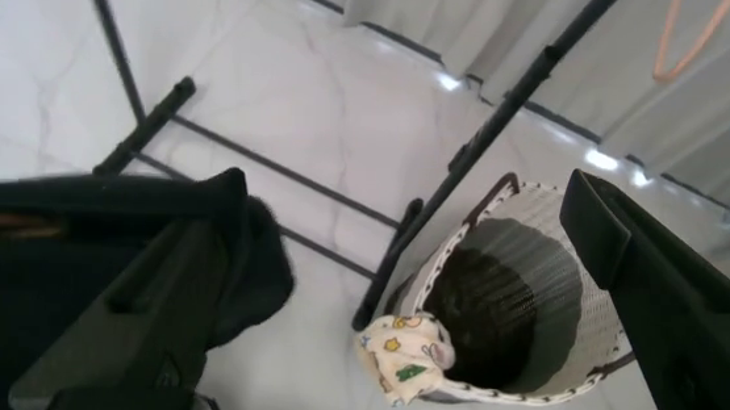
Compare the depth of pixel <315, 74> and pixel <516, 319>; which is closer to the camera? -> Pixel <516, 319>.
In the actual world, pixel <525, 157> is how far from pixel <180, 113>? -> ~1.084 meters.
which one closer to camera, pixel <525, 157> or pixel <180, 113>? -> Pixel <180, 113>.
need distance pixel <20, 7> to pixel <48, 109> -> ~0.358 meters.
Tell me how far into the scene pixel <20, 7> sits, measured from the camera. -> ~1.164 meters.
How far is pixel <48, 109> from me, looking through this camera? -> ~1.064 meters.
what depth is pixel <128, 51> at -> ~1.196 meters.
